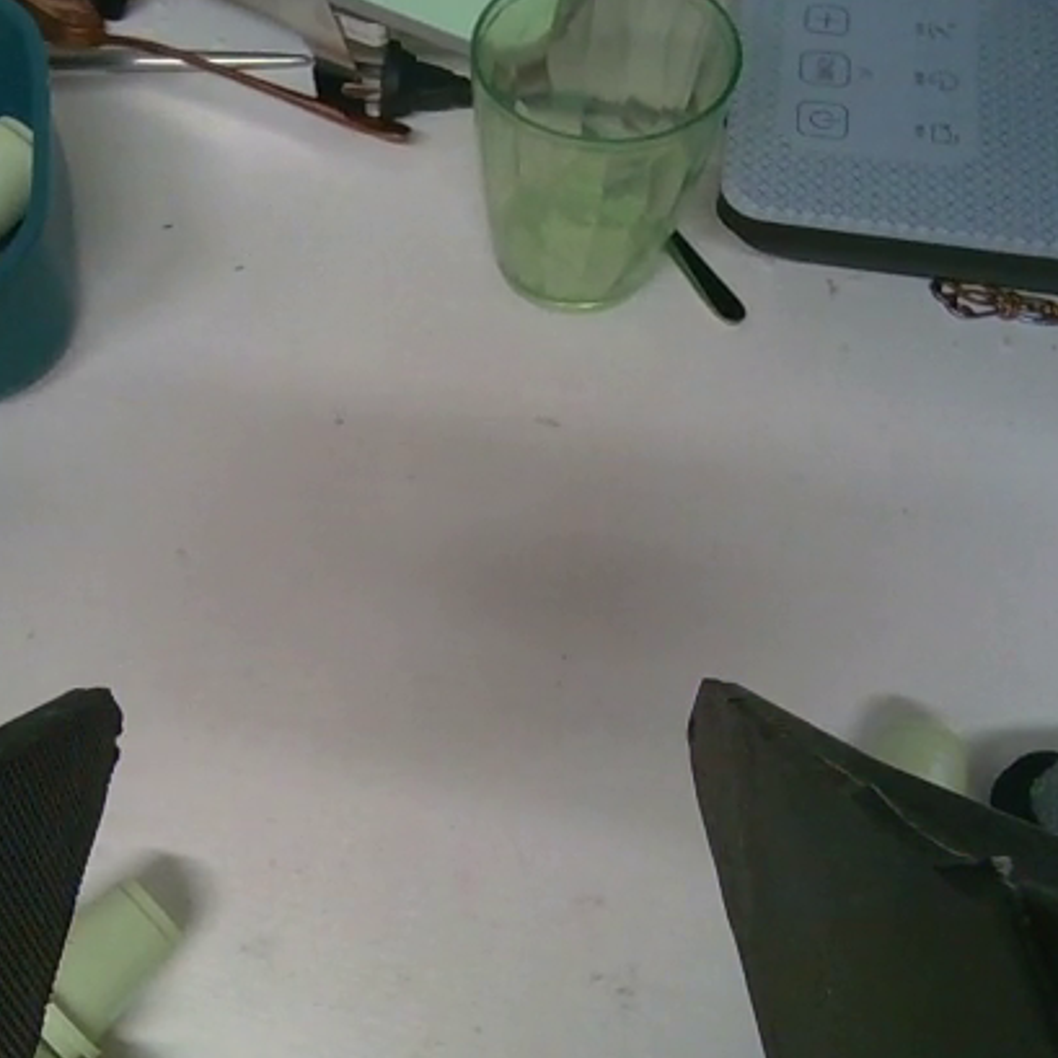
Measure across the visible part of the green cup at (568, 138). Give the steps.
Physical span ≈ 7.3 cm
Endpoints: (479, 138), (717, 138)
Apparent span = 717 - 479 = 238 px
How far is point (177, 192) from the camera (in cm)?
41.3
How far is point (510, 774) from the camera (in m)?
0.31
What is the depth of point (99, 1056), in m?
0.28
